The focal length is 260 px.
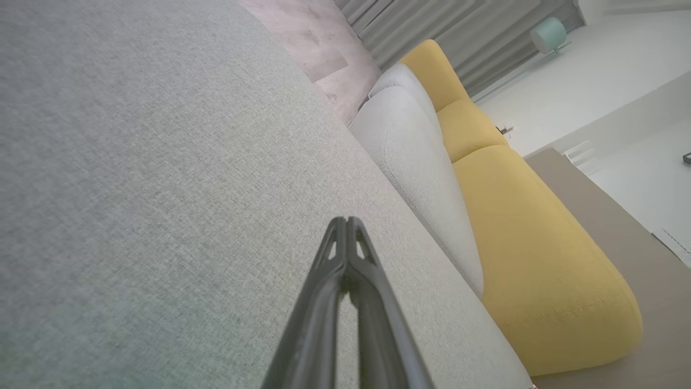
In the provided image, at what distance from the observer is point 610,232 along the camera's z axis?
100.5cm

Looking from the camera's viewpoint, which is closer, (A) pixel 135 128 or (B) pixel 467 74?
(A) pixel 135 128

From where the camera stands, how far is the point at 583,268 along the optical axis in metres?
0.704

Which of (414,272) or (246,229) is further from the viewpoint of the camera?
(414,272)

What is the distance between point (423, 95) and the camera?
202.7 centimetres

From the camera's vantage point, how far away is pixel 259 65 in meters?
0.275

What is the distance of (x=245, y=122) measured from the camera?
8.24 inches

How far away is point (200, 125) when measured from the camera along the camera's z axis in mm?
174

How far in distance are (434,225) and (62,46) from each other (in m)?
0.658

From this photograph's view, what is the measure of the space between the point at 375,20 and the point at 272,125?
11.517ft

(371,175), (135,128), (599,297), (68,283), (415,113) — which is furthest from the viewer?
(415,113)

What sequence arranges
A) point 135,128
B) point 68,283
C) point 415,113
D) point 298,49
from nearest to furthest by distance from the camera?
point 68,283 < point 135,128 < point 415,113 < point 298,49

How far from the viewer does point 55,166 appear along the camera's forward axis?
0.107m

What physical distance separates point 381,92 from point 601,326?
1280 mm

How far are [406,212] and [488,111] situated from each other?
2.788m

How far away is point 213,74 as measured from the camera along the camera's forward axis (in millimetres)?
210

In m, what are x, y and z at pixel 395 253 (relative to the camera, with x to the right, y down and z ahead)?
(0.056, 0.053, 0.293)

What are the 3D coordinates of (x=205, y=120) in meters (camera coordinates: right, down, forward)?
(-0.096, -0.058, 0.179)

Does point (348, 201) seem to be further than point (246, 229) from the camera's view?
Yes

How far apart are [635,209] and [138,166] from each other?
6.316 ft

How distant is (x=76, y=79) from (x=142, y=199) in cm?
7.4

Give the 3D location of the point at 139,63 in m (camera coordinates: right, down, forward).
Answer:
(-0.131, -0.091, 0.162)

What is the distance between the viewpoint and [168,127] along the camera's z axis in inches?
6.13
